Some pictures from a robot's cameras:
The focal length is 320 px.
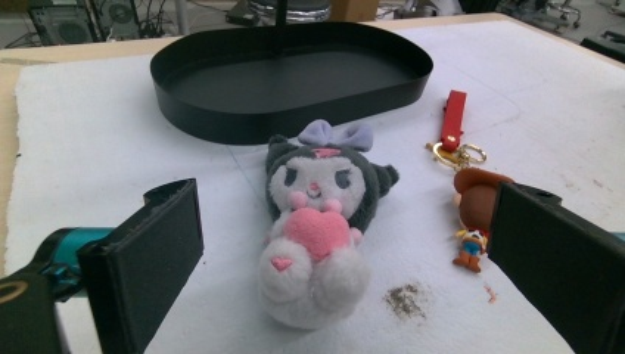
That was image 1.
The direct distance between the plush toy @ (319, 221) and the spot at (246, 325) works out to 7 cm.
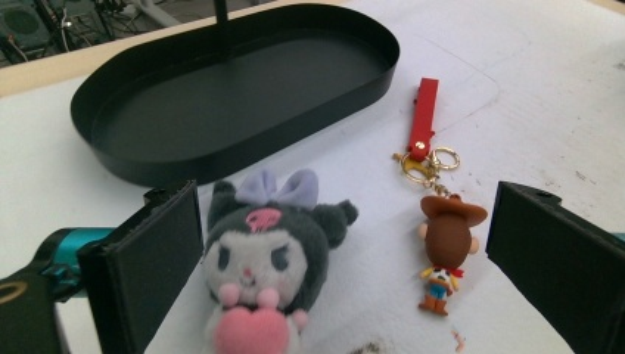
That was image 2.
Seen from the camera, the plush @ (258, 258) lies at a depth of 15 cm.
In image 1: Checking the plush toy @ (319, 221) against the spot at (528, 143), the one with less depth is the plush toy @ (319, 221).
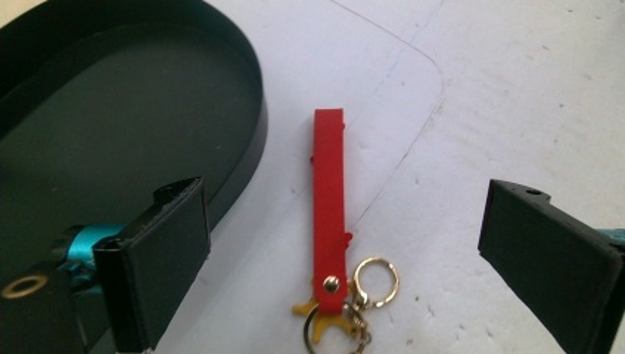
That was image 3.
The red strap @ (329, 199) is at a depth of 17 cm.
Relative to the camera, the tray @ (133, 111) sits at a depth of 19 cm.
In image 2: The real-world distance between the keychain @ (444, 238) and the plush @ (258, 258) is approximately 11 cm.
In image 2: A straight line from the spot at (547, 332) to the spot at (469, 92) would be 23 cm long.
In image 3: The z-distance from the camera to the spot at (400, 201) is 18 cm.
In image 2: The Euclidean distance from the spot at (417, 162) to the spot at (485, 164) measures 6 cm.
